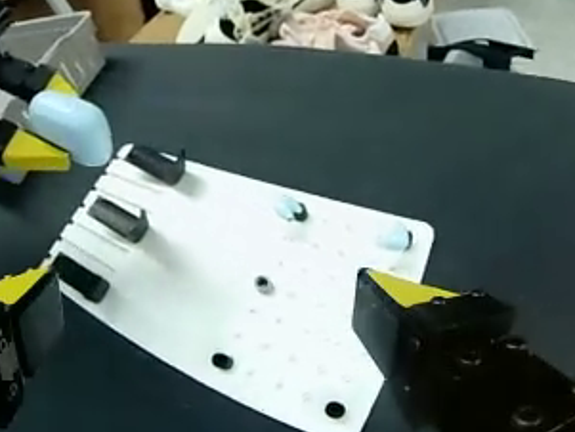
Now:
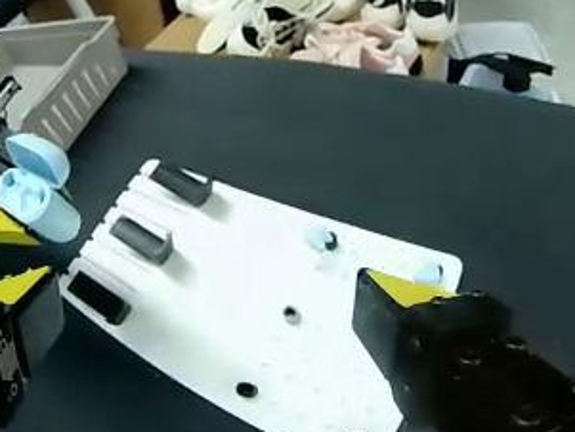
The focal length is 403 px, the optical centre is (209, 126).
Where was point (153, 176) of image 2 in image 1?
[129, 159]
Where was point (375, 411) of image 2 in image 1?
[351, 380]
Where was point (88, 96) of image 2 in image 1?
hidden
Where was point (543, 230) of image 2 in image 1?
[516, 195]
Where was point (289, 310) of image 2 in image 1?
[261, 280]
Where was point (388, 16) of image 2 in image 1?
[363, 4]
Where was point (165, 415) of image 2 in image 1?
[144, 391]
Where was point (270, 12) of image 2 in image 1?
[245, 4]
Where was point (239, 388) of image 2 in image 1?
[215, 360]
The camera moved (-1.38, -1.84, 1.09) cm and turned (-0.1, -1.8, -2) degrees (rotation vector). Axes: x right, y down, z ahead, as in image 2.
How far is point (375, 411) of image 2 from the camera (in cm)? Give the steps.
Match in image 1: (351, 380)
Lens distortion: too large to triangulate
Depth ≈ 18.5 cm
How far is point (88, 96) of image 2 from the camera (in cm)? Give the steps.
Match in image 1: hidden, so can't triangulate
Depth ≈ 49.1 cm
